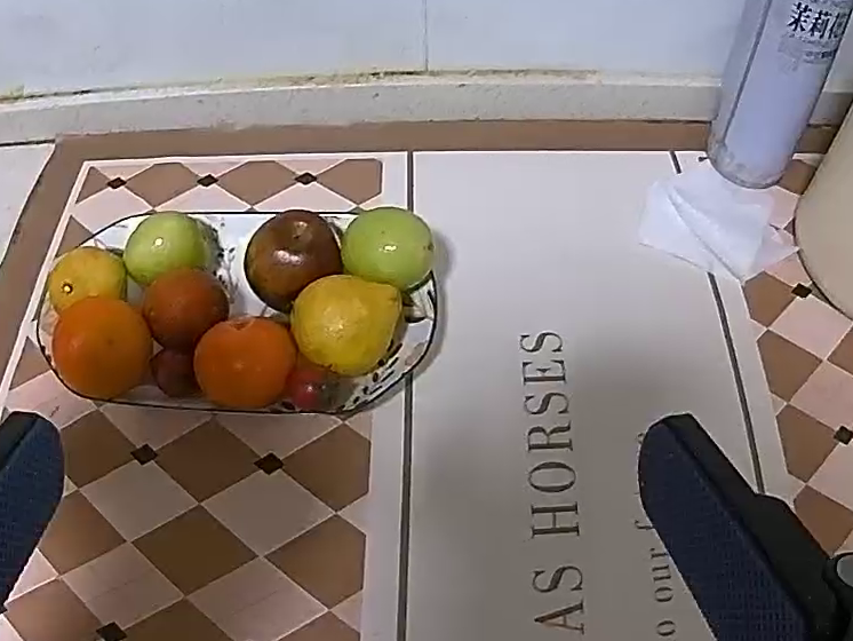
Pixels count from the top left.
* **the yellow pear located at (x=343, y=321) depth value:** 39.9 centimeters
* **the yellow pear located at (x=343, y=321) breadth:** 6.1 centimeters
